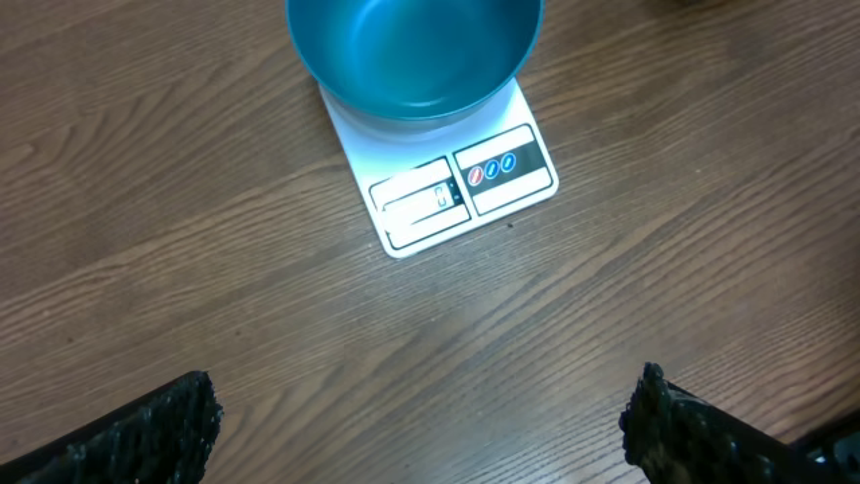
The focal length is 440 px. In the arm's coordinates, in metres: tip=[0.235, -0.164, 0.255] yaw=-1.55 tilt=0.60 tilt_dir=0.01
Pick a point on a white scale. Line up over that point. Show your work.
White scale: at (458, 174)
Spot straight below the gripper: (425, 332)
Error right in the image ≈ 0.025 m
Error up in the image ≈ 0.126 m
Image right, in the arm's axes = (cos(yaw), sin(yaw)) = (cos(-1.55), sin(-1.55)) = (0.021, -1.000)
Image up, in the arm's axes = (-sin(yaw), cos(yaw)) = (1.000, 0.021)
Move = error right × image right + error up × image up = 0.025 × (0.021, -1.000) + 0.126 × (1.000, 0.021) = (0.127, -0.022) m
New position = tip + move = (0.235, -0.164) + (0.127, -0.022) = (0.362, -0.186) m
Distance to move = √(0.127² + (-0.022)²) = 0.129 m
Lined up before the move (within 0.02 m)? 0.129 ≥ 0.02, so no
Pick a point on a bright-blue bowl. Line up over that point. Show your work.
Bright-blue bowl: at (410, 58)
Spot straight below the gripper: (425, 332)
Error right in the image ≈ -0.016 m
Error up in the image ≈ 0.212 m
Image right, in the arm's axes = (cos(yaw), sin(yaw)) = (cos(-1.55), sin(-1.55)) = (0.021, -1.000)
Image up, in the arm's axes = (-sin(yaw), cos(yaw)) = (1.000, 0.021)
Move = error right × image right + error up × image up = -0.016 × (0.021, -1.000) + 0.212 × (1.000, 0.021) = (0.212, 0.020) m
New position = tip + move = (0.235, -0.164) + (0.212, 0.020) = (0.447, -0.144) m
Distance to move = √(0.212² + 0.020²) = 0.213 m
Lined up before the move (within 0.02 m)? 0.213 ≥ 0.02, so no
